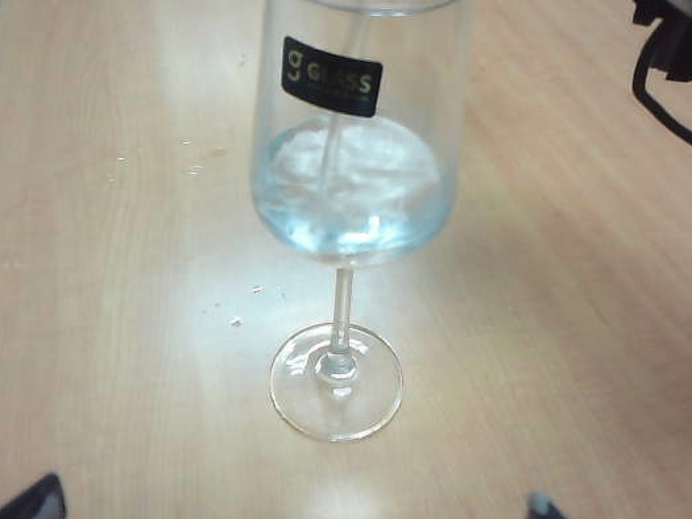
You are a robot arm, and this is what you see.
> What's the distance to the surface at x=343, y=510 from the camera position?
Approx. 28.0 cm.
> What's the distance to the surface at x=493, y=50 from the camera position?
Approx. 58.6 cm.
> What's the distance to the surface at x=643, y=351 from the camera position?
Approx. 35.2 cm.
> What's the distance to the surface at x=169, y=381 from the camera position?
Approx. 32.2 cm.
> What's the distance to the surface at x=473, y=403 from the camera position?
Approx. 32.2 cm.
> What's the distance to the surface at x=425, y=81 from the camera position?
Approx. 16.6 cm.
